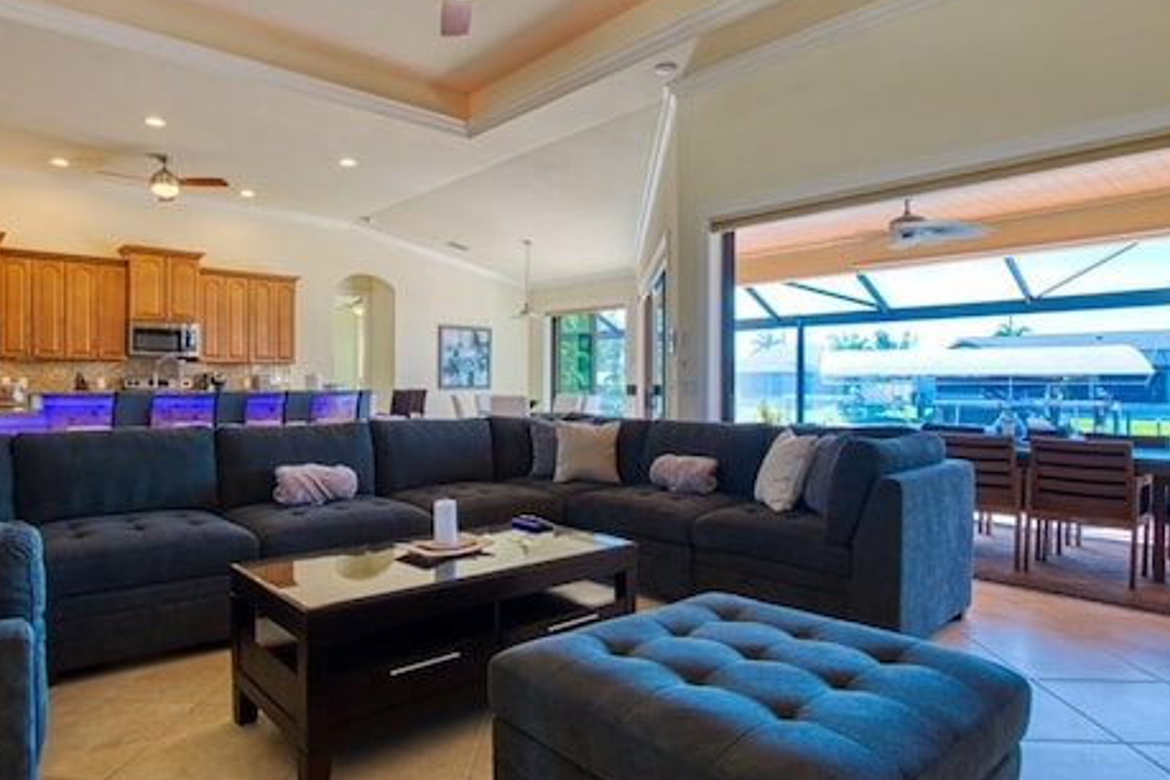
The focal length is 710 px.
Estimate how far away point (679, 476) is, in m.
3.977
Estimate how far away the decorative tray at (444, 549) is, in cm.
262.2
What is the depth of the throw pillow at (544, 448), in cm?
460.5
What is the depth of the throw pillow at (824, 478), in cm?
329.5
